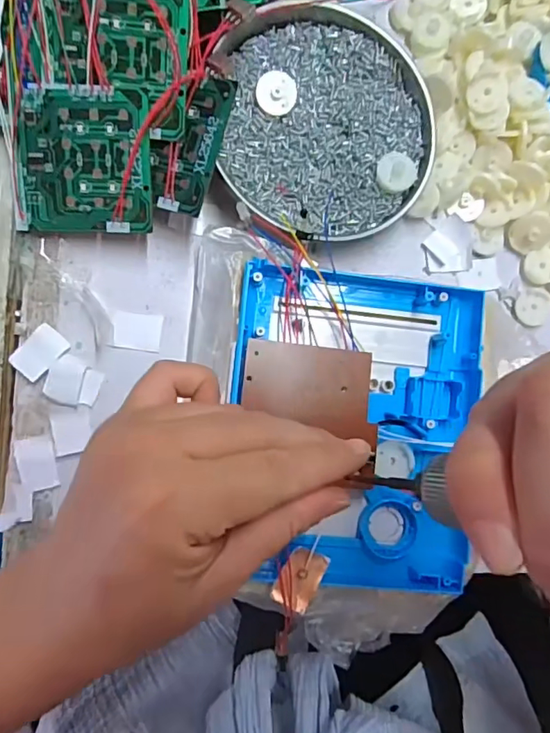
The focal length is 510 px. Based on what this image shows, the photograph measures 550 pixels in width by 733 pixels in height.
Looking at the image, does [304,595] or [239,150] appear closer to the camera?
[304,595]

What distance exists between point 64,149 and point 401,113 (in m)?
0.20

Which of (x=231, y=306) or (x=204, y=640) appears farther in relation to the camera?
(x=204, y=640)

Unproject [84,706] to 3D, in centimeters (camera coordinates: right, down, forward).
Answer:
(-12.2, 21.8, 32.8)

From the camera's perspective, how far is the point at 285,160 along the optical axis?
11.88 inches

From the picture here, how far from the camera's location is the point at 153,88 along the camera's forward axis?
0.26 m

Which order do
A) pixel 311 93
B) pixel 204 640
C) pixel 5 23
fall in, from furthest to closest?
pixel 204 640 → pixel 311 93 → pixel 5 23

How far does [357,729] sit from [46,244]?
28.6 cm

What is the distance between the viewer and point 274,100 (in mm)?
294

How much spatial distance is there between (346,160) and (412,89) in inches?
2.35

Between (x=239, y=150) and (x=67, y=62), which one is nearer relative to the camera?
(x=67, y=62)

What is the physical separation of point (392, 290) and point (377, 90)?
127mm

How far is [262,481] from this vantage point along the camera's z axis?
170mm

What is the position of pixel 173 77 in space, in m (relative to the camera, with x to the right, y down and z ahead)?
(-0.052, -0.148, 0.261)

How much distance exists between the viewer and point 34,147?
26.8 centimetres

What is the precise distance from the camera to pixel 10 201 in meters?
0.28

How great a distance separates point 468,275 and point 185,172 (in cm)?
18.5

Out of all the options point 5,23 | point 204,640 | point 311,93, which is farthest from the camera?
point 204,640

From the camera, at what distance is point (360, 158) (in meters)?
0.30

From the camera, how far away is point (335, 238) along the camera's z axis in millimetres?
306

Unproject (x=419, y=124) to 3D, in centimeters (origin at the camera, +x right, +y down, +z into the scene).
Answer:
(8.7, -14.6, 30.7)

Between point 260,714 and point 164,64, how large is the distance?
312mm

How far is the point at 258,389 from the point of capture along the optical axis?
0.26 m
